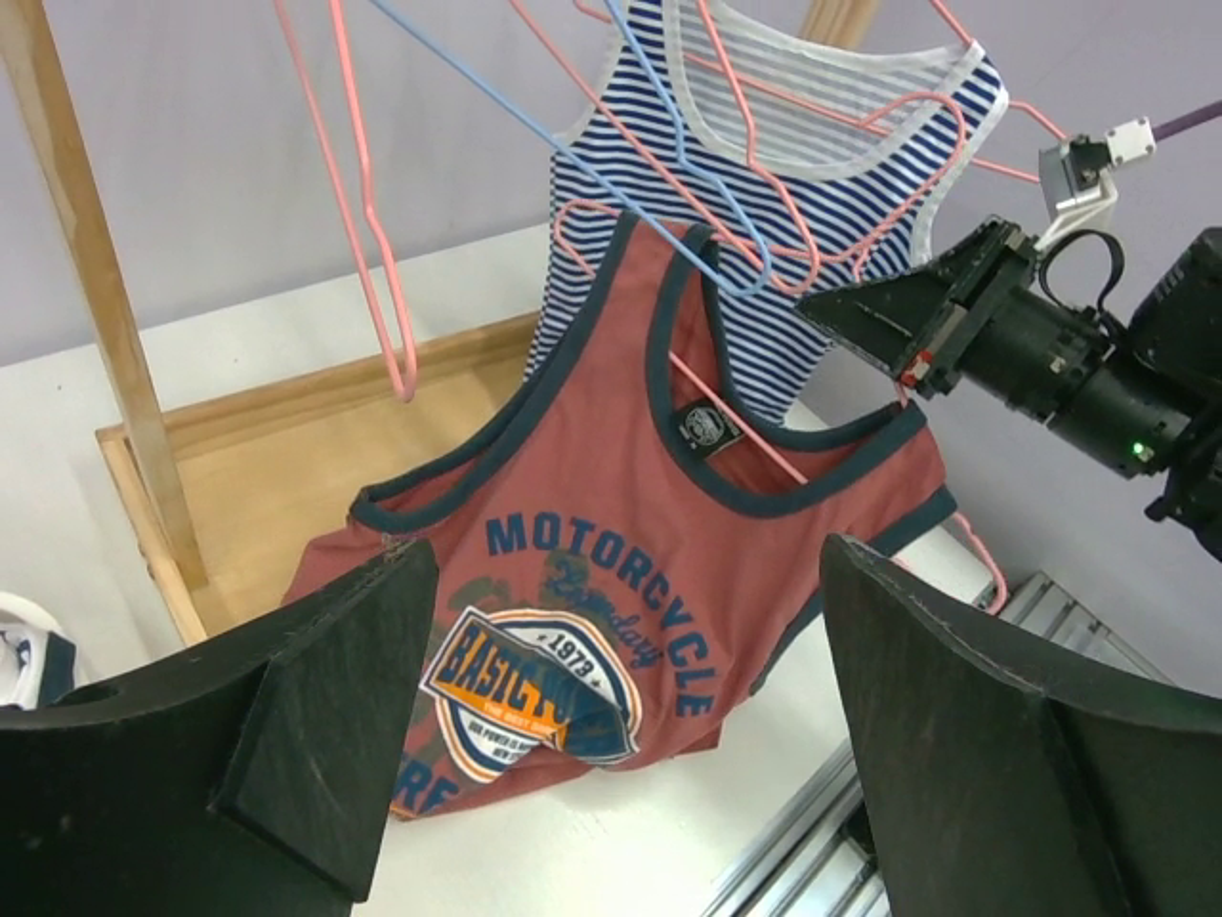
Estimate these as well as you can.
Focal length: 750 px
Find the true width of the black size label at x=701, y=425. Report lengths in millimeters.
31 millimeters.
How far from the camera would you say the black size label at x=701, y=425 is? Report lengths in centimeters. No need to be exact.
49 centimeters.
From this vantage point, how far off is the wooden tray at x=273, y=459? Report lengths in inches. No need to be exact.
26 inches.
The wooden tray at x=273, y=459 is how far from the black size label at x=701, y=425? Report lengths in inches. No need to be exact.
16 inches.
